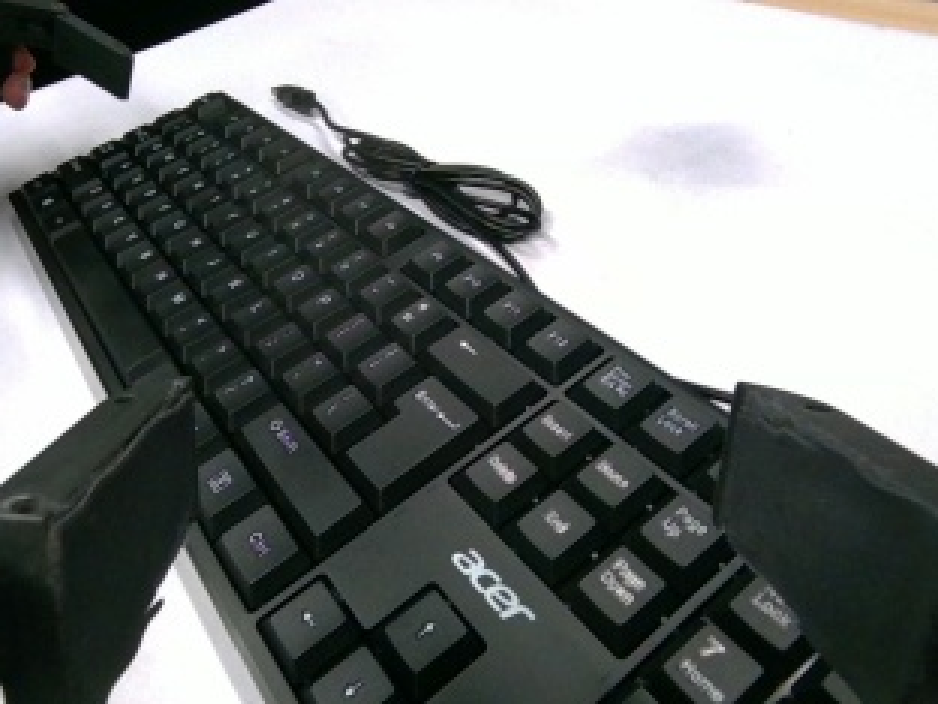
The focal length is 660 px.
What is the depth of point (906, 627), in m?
0.064
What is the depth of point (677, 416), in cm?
16.1
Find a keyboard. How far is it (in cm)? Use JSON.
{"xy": [467, 564], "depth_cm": 15.0}
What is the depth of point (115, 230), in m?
0.283
